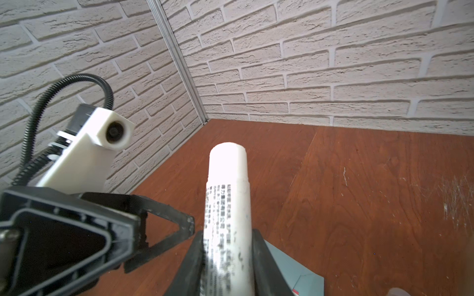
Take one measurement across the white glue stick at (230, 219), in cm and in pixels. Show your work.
Real span ≈ 2.3 cm
Opposite edges: (204, 219), (250, 219)
Span in the image = 250 - 204 = 46 px
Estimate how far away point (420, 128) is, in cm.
42.0
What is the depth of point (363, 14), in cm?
37.0
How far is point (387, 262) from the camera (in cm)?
25.1
